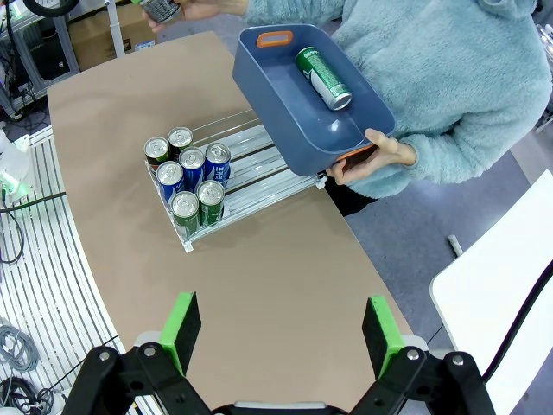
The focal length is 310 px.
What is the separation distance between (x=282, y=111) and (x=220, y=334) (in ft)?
1.48

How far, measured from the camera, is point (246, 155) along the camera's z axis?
2.534 feet

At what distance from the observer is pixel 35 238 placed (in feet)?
2.31

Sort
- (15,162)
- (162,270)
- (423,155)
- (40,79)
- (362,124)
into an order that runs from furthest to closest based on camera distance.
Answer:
(40,79)
(15,162)
(162,270)
(362,124)
(423,155)

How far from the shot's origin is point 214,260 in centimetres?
66.3

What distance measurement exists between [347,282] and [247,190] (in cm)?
32.0

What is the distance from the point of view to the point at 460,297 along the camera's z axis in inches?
29.92

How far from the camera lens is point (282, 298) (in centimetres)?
66.1

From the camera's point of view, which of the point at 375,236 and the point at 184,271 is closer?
the point at 184,271

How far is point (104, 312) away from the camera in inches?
26.52

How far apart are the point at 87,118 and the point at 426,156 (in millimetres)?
840

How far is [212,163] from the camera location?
0.60m

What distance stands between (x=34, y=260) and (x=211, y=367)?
0.58 metres

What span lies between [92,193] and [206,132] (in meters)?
0.33

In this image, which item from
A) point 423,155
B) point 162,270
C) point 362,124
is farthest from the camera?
point 162,270

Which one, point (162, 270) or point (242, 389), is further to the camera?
point (162, 270)

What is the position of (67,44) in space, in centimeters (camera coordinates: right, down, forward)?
(-122.8, -100.4, 134.1)

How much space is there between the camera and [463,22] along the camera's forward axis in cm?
39.5

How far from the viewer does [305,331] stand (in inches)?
25.35

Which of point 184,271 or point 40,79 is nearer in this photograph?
point 184,271

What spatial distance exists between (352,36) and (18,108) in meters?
2.07

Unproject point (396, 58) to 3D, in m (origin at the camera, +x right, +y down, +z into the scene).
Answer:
(0.231, -0.300, 0.514)

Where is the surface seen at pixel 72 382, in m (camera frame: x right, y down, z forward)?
(-0.525, 0.432, 0.594)
